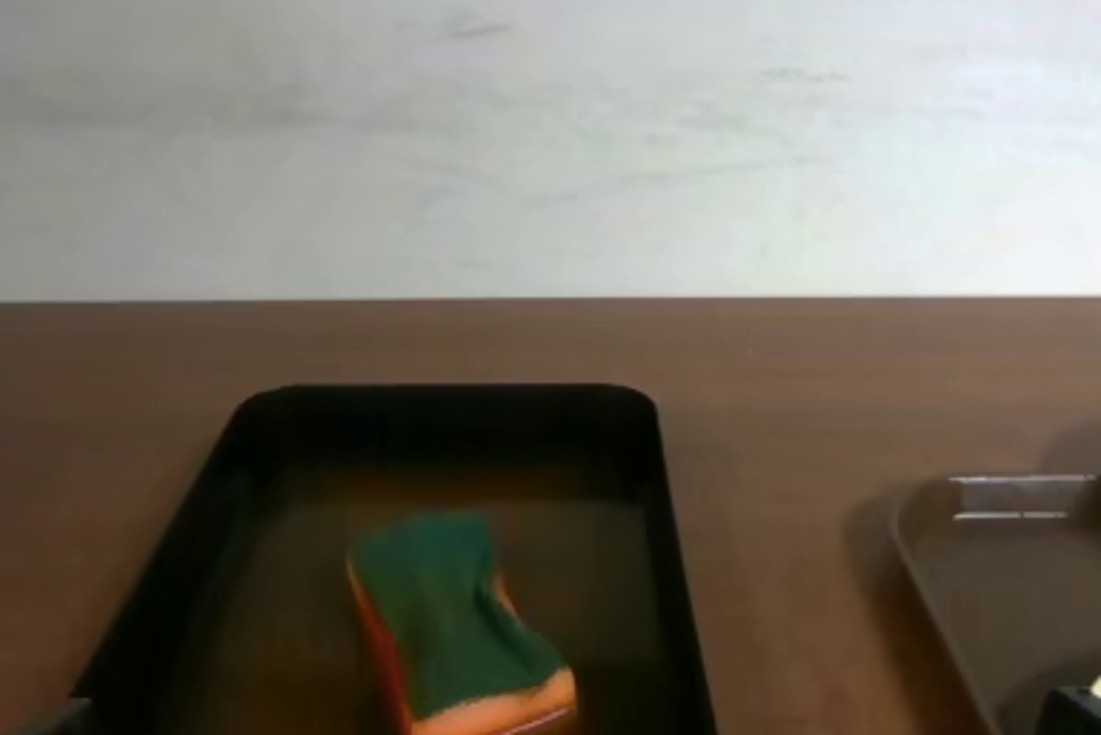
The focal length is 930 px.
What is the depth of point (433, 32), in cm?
54.6
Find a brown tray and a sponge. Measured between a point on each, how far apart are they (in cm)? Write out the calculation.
Brown tray: at (1065, 573), depth ≈ 38.1 cm
Sponge: at (479, 684), depth ≈ 29.8 cm
Difference across the image ≈ 23.3 cm
Depth difference = 38.1 - 29.8 = 8.3 cm
Straight-line distance = √(difference across the image² + depth difference²) = √(23.3² + 8.3²) = 24.7 cm
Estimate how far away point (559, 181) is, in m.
0.593
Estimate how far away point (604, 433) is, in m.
0.440
